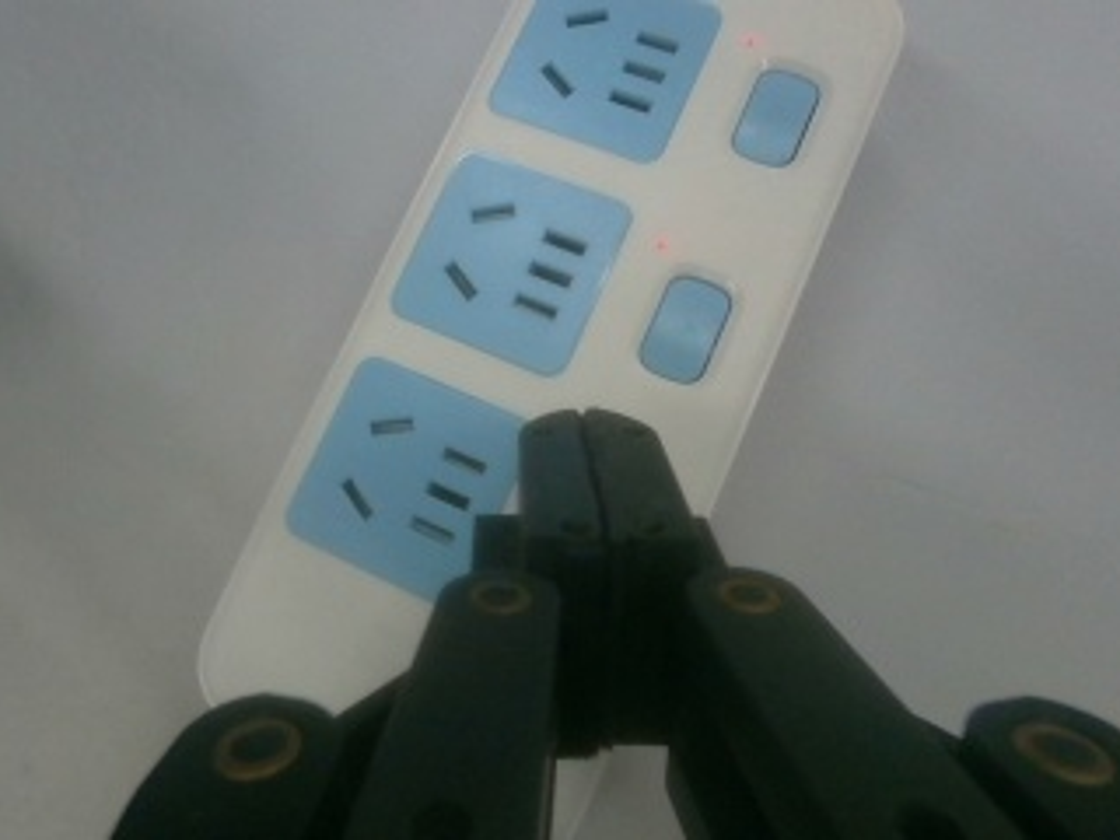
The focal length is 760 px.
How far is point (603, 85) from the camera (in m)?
0.138
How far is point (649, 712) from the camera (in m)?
0.079
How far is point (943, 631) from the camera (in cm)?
14.2
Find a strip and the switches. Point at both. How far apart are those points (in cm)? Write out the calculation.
Strip: at (565, 264), depth ≈ 13.3 cm
Switches: at (687, 327), depth ≈ 12.8 cm
Difference in the image plane ≈ 2.3 cm
Depth difference = 13.3 - 12.8 = 0.5 cm
Straight-line distance = √(difference in the image plane² + depth difference²) = √(2.3² + 0.5²) = 2.4 cm
